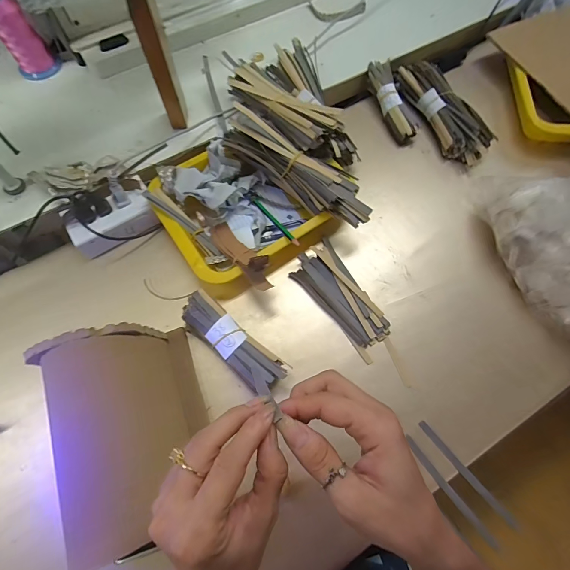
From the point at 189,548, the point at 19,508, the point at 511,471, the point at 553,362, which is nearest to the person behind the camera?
the point at 189,548

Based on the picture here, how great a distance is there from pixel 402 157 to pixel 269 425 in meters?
0.494

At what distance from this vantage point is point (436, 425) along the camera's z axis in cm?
40.2

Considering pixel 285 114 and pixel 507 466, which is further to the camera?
pixel 507 466

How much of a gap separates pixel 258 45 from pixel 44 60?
357mm

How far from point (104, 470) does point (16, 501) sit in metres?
0.147

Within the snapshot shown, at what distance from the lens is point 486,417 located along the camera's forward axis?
0.412m

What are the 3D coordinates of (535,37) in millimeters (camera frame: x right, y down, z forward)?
(464, -458, 621)

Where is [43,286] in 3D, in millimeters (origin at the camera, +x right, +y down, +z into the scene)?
(-341, 2, 473)

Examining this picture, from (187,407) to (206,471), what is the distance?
220mm

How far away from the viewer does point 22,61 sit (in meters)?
0.545

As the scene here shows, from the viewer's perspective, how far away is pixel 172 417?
386mm

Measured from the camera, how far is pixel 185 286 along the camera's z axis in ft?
1.537

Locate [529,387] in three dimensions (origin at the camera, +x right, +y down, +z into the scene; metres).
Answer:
(0.307, 0.129, 0.421)

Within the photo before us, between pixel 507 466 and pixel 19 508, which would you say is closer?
pixel 19 508

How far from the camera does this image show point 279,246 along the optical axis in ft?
1.454

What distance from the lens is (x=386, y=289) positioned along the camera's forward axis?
463 millimetres

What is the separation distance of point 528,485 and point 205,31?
4.739 ft

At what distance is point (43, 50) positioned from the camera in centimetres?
54.7

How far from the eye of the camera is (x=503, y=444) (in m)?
1.053

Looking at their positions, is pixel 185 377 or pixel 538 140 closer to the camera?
pixel 185 377

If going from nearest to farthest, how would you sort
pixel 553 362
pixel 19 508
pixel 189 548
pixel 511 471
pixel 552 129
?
pixel 189 548
pixel 19 508
pixel 553 362
pixel 552 129
pixel 511 471

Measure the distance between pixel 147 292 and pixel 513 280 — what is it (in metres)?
0.500
